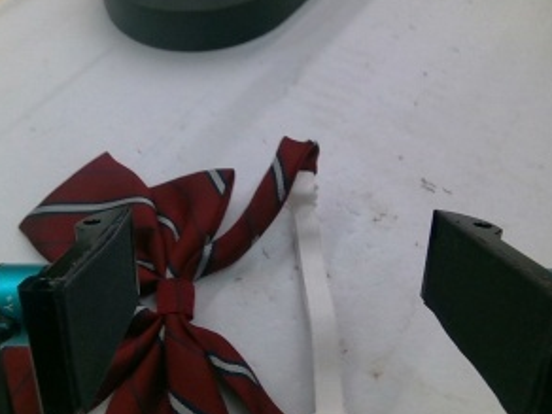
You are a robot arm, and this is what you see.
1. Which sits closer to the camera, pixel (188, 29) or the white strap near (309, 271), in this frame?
That's the white strap near (309, 271).
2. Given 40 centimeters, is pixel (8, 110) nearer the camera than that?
Yes.
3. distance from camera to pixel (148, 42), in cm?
Approximately 27 centimeters.
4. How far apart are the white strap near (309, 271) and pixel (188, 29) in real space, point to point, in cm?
It's about 17 centimeters.
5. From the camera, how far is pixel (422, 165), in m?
0.23 meters.
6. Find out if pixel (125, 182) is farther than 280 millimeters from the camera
No.
